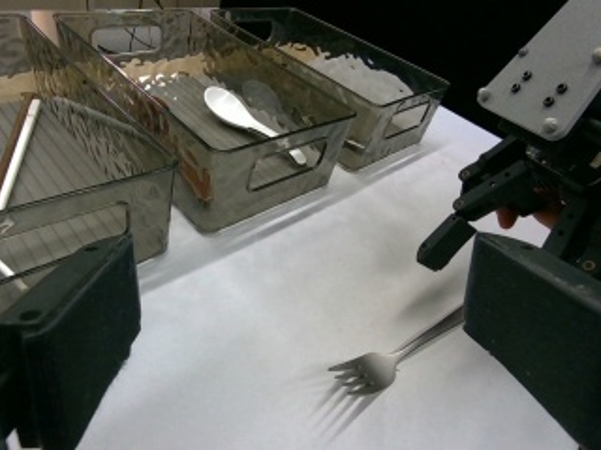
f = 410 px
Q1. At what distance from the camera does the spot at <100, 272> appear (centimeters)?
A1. Roughly 7.5 centimeters

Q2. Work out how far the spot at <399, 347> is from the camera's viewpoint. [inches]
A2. Roughly 11.0 inches

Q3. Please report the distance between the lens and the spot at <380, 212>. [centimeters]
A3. Roughly 38.9 centimeters

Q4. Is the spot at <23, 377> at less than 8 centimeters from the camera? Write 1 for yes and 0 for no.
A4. 1

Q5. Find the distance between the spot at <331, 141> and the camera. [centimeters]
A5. Roughly 34.6 centimeters

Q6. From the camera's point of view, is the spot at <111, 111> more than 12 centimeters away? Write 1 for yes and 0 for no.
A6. 1

